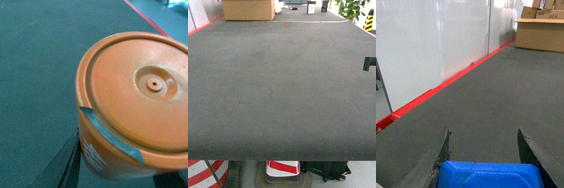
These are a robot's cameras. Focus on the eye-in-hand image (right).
Depth-wise, of the point at (376, 169) and the grey belt at (519, 90), the nearer is the point at (376, 169).
Comparing how far the point at (438, 173) and the point at (385, 174) are from the camera, the farther is the point at (385, 174).
The camera sees the point at (492, 157) at a depth of 14.7 inches.
Of the point at (464, 86) and the point at (450, 174), the camera is farther from the point at (464, 86).
Looking through the camera, the point at (433, 178) is about 2.5 inches away.
The real-world distance between the point at (433, 178) and the grey belt at (519, 90) is approximately 26.4 inches.
